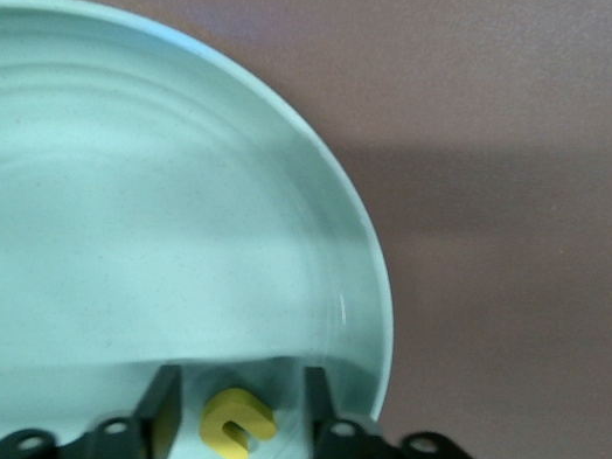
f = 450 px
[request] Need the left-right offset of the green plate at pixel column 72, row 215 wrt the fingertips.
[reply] left 5.2 cm
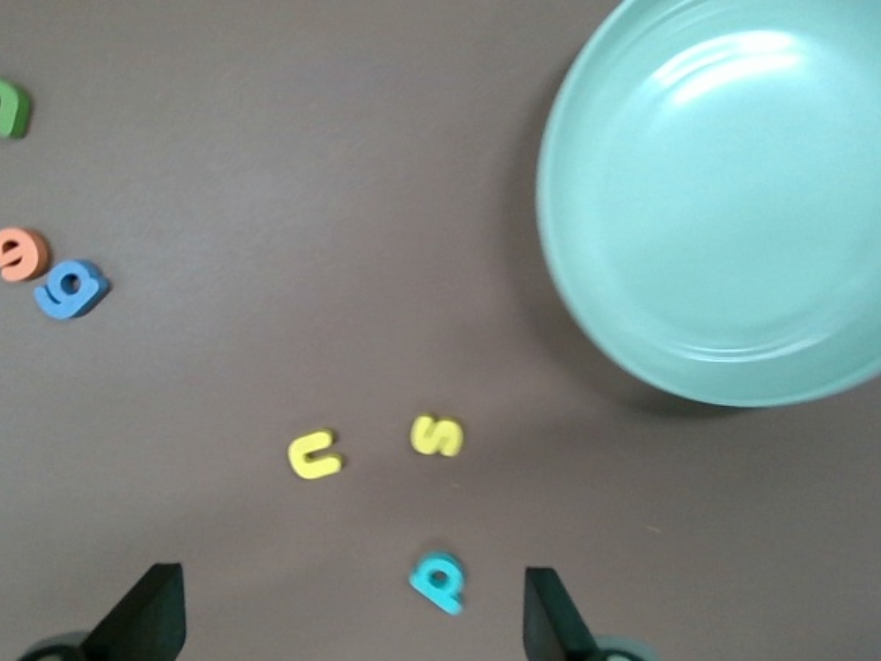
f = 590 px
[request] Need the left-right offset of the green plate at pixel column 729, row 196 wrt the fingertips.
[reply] right 16.7 cm
